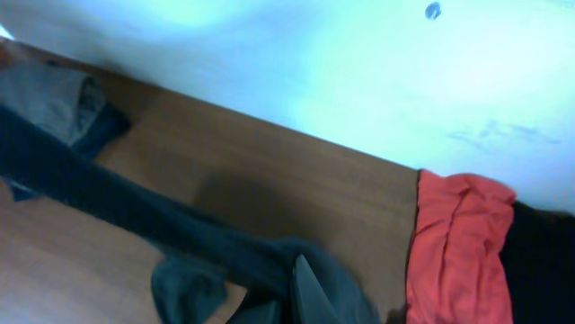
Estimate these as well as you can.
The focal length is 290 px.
deeper object, the surface at 287,54 vs the surface at 201,54: the surface at 201,54
deeper object, the surface at 320,170 vs the surface at 298,80: the surface at 320,170
the surface at 165,31 camera distance: 21.9 inches
distance from camera to the surface at 92,226: 22.2 inches
the surface at 56,282 camera distance: 20.2 inches
